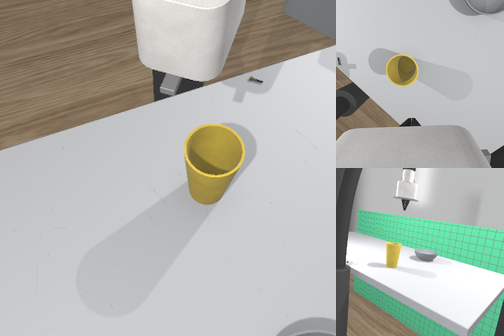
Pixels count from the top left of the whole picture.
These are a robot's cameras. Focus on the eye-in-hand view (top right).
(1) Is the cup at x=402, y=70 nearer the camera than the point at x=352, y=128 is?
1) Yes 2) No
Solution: 1
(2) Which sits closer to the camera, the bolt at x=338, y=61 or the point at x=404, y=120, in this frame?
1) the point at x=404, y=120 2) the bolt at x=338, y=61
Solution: 2
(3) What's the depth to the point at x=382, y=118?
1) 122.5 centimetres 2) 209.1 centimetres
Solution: 1
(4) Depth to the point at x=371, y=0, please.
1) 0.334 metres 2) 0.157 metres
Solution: 1
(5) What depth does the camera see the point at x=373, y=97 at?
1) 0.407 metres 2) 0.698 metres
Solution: 1
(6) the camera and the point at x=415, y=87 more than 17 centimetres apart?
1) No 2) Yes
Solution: 2
